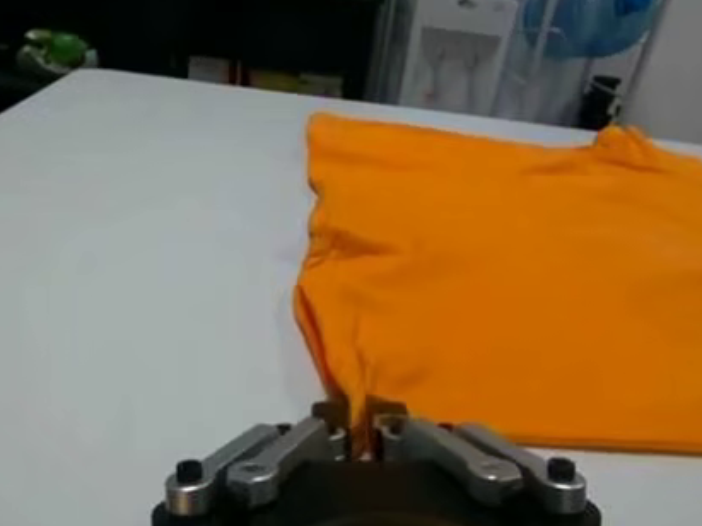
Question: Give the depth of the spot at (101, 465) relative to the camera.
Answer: It's about 190 millimeters away.

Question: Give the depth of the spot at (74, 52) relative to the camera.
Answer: It's about 1646 millimeters away.

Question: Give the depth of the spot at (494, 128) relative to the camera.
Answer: It's about 662 millimeters away.

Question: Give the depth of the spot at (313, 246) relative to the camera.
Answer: It's about 338 millimeters away.

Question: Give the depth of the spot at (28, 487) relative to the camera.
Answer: It's about 178 millimeters away.

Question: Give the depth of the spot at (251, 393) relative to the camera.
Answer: It's about 232 millimeters away.

